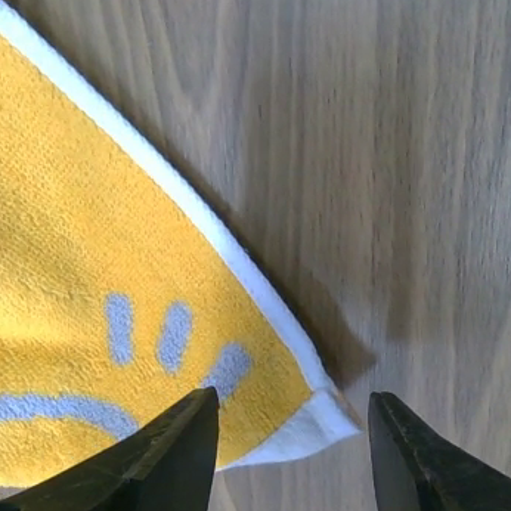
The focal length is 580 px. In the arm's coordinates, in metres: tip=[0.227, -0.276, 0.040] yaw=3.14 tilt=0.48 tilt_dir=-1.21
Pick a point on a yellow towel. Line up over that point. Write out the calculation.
Yellow towel: at (39, 281)
Where the gripper would land: (307, 363)
Offset right in the picture ≈ -0.072 m
Offset up in the picture ≈ 0.026 m
Picture right, in the arm's axes = (cos(yaw), sin(yaw)) = (cos(3.14), sin(3.14)) = (-1.000, 0.002)
Picture up, in the arm's axes = (-sin(yaw), cos(yaw)) = (-0.002, -1.000)
Move = offset right × picture right + offset up × picture up = -0.072 × (-1.000, 0.002) + 0.026 × (-0.002, -1.000) = (0.072, -0.026) m
Target = tip + move = (0.227, -0.276) + (0.072, -0.026) = (0.299, -0.302) m
Length of the move = √(0.072² + (-0.026)²) = 0.077 m
Already lined up (within 0.02 m)? 0.077 ≥ 0.02, so no
